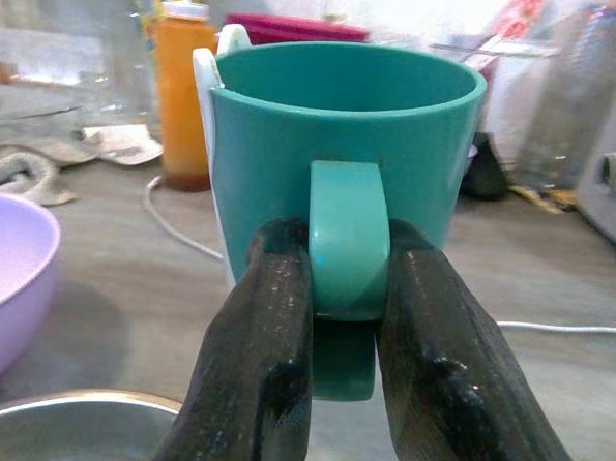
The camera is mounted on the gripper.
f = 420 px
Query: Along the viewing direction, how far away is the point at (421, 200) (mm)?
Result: About 106mm.
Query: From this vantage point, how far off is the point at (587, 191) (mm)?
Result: About 450mm.
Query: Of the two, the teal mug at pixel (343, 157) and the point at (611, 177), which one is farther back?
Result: The point at (611, 177).
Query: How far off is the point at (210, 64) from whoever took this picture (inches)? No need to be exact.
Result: About 4in.
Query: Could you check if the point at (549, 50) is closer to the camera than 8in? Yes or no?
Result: No.
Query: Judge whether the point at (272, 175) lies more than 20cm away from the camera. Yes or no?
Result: No.
